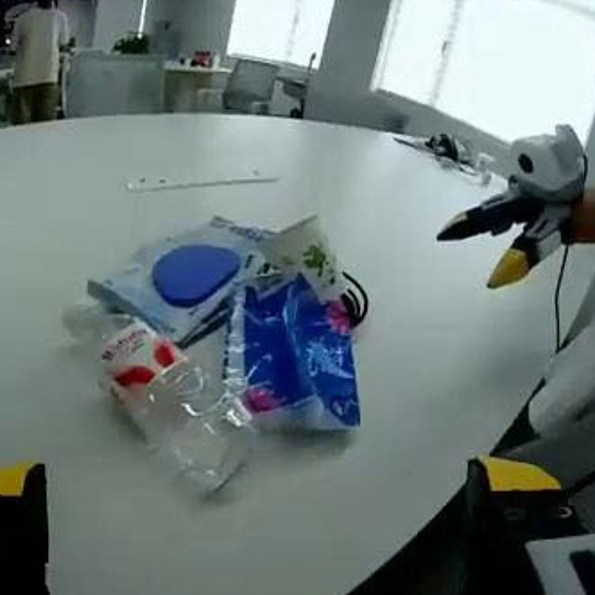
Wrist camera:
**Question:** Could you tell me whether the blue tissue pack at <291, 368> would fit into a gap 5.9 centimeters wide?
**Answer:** Nope

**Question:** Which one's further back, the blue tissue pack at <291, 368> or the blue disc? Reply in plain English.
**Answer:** The blue disc is the more distant one.

